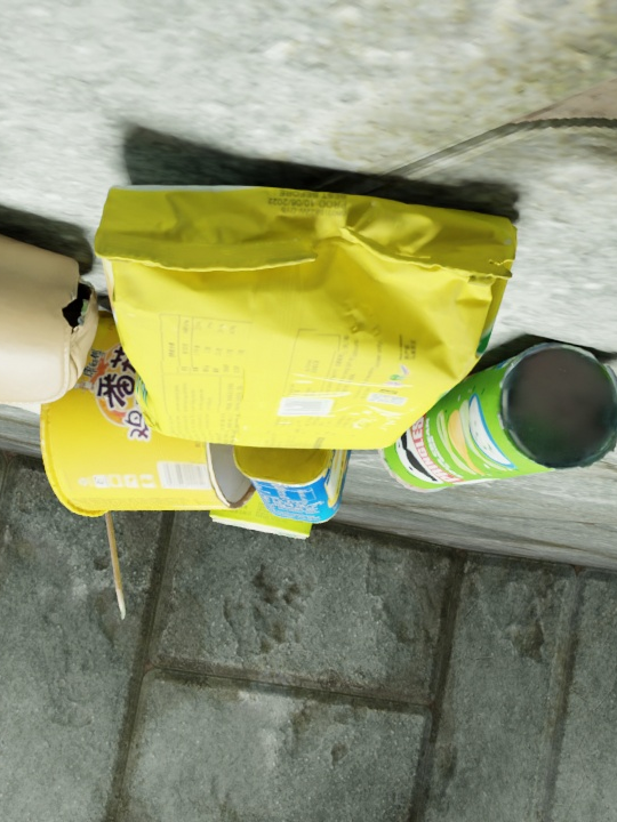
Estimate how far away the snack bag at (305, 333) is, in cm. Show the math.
Opposite edges: (94, 251), (510, 275)
True size ≈ 19.2 cm
Apparent size = sqrt((510 - 94)^2 + (275 - 251)^2) = 417 px
Focal length ≈ 1050 px
Depth = focal length * true size / apparent size = 1050 * 19.2 / 417 = 48.3 cm
